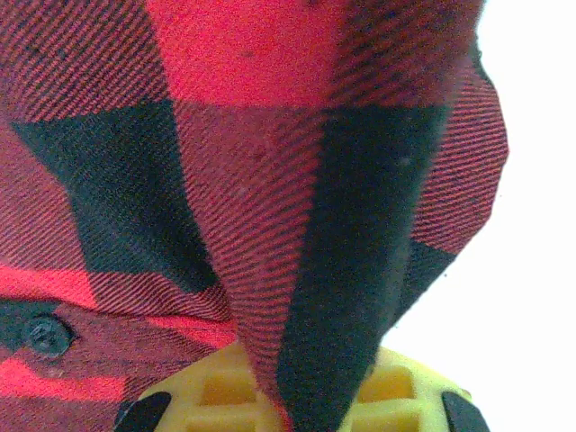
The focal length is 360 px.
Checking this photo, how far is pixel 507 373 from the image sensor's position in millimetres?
205

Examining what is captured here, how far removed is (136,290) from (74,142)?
0.039 meters

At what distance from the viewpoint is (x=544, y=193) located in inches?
7.23

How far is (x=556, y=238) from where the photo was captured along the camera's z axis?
190mm

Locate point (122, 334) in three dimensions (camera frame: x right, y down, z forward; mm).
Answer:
(-45, 31, 97)

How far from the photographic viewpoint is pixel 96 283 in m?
0.090

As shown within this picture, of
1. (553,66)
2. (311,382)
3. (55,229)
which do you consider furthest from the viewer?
(553,66)

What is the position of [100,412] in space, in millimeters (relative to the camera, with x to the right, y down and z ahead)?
(-57, 59, 107)

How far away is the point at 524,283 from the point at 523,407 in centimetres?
8.2

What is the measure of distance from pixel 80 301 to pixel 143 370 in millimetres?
27

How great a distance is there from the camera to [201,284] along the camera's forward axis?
0.085 metres

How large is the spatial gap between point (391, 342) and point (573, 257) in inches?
4.44

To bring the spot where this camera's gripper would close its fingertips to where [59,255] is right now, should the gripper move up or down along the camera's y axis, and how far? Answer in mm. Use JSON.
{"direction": "up", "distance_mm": 26}

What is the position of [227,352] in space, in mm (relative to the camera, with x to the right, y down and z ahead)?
(-14, 29, 79)

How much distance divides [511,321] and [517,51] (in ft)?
0.466

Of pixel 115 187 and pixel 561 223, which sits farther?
pixel 561 223

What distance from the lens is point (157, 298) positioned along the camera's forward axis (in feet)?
0.298

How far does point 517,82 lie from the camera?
0.554ft

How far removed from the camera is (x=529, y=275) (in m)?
0.193

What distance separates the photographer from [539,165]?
0.180 metres

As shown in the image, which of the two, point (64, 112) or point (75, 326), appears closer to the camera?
point (64, 112)

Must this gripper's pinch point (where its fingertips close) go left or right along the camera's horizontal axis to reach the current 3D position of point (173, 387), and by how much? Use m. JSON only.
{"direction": "left", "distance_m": 0.022}

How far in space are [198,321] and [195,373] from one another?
0.024 meters

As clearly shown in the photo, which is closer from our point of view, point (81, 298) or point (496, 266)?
point (81, 298)

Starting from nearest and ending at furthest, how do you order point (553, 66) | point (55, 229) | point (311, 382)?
point (311, 382) < point (55, 229) < point (553, 66)

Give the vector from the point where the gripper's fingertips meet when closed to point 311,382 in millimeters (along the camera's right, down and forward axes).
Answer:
(3, -7, -32)

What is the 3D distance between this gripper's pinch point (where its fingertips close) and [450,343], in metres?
0.140
